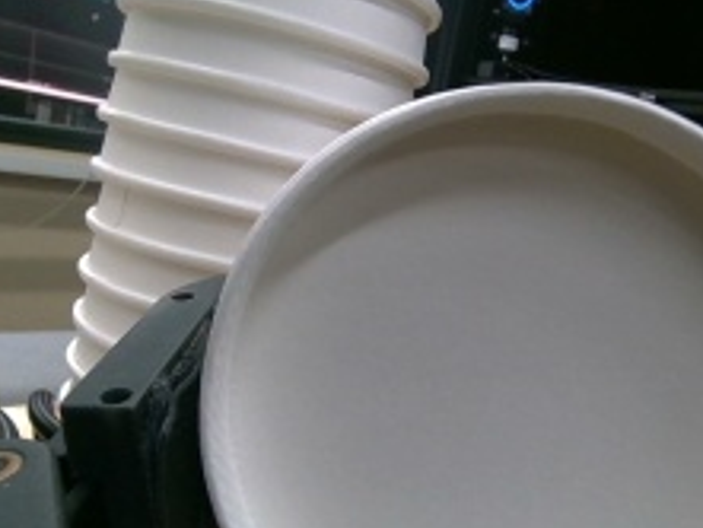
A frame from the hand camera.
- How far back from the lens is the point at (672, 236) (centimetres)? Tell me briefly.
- In camera coordinates, the point at (672, 236) has a depth of 8.0 centimetres.
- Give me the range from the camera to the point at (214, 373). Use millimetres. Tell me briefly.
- The estimated depth of the point at (214, 373) from the camera is 81 millimetres.
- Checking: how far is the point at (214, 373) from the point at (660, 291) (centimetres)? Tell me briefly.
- A string stretched from the point at (214, 373) to the point at (660, 291) would measure 5.4 centimetres.
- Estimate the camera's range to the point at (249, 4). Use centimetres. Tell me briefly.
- The estimated depth of the point at (249, 4) from the camera is 16.5 centimetres.
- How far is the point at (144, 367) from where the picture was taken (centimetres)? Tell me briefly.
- Looking through the camera, the point at (144, 367) is about 8.1 centimetres away.
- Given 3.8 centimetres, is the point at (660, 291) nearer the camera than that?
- No.
